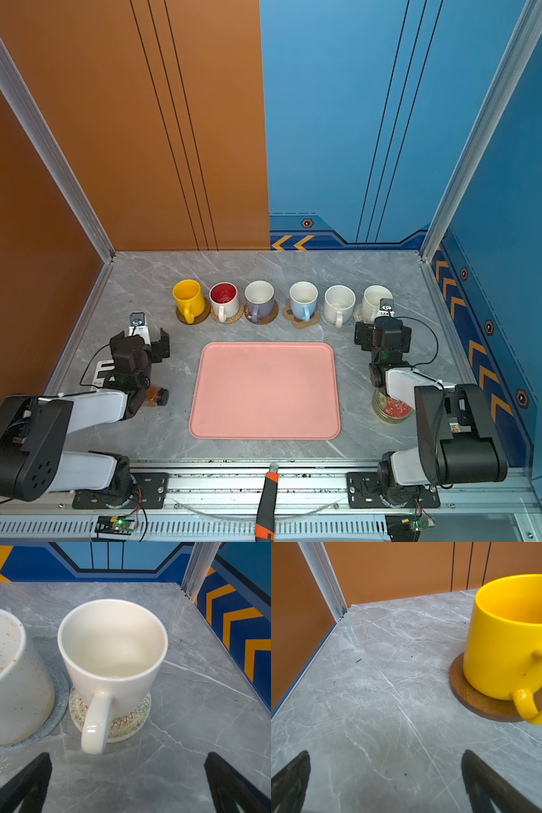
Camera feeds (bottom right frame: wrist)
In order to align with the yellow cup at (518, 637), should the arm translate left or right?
Right

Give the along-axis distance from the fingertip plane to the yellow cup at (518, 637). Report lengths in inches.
2.1 inches

